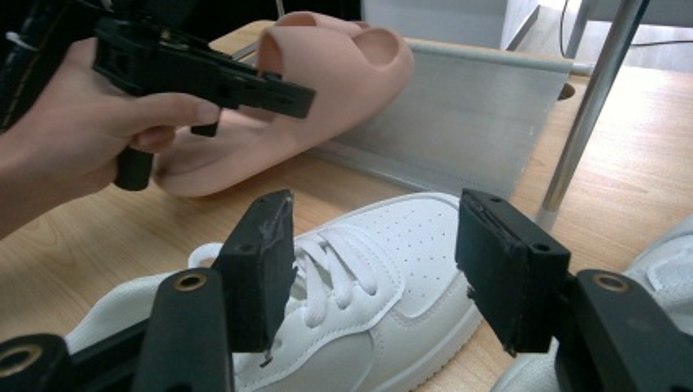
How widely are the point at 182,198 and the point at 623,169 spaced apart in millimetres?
381

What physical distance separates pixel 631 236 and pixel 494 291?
228 millimetres

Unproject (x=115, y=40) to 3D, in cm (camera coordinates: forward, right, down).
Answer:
(19.1, -12.5, -8.4)

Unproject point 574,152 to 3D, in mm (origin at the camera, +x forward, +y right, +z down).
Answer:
(197, 128, -24)

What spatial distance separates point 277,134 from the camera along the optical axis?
0.946 ft

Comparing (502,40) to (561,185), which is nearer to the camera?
(561,185)

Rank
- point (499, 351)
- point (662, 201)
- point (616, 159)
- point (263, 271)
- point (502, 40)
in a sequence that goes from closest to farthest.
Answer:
point (263, 271) < point (499, 351) < point (662, 201) < point (616, 159) < point (502, 40)

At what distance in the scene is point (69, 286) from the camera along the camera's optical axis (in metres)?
0.269

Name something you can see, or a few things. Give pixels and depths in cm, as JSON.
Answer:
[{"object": "white sneaker", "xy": [368, 278], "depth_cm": 15.9}]

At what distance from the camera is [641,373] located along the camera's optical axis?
4.8cm

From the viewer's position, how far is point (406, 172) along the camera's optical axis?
313 mm

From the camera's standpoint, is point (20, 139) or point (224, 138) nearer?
point (20, 139)

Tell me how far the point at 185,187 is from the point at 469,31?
1.723m

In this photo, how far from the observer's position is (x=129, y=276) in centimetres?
26.9

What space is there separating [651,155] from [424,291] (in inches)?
10.48

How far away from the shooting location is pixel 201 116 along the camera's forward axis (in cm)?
22.2

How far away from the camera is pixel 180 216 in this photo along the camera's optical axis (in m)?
0.311

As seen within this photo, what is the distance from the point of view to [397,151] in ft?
1.104
